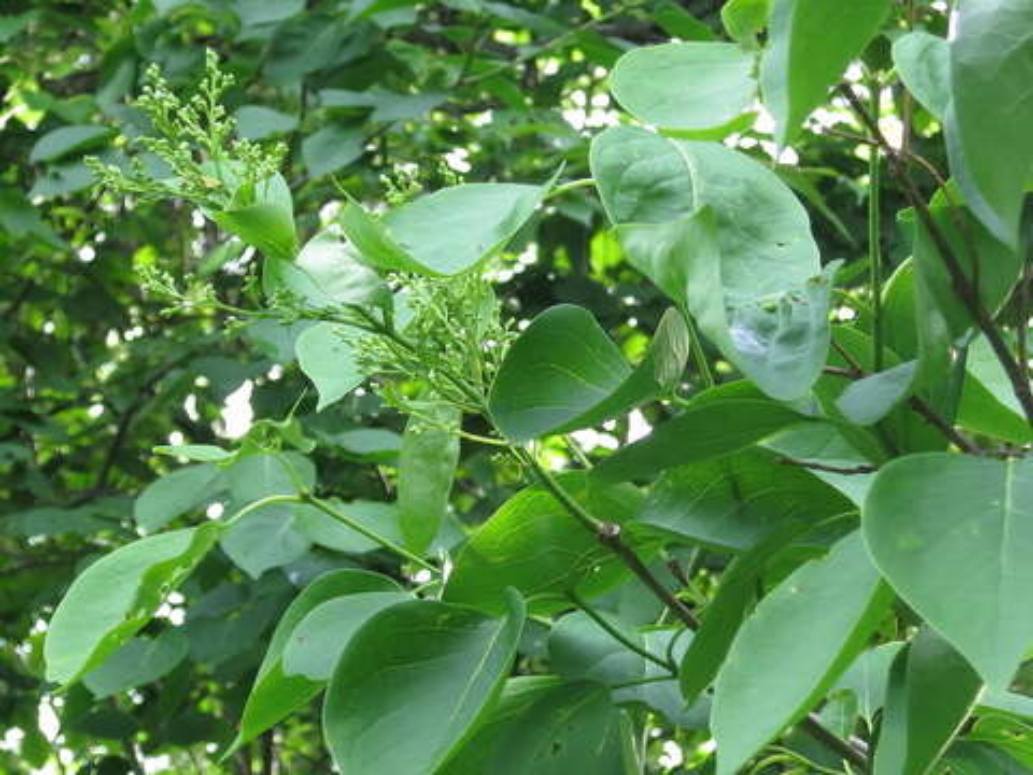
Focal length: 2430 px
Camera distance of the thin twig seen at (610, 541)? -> Close to 0.86 meters.
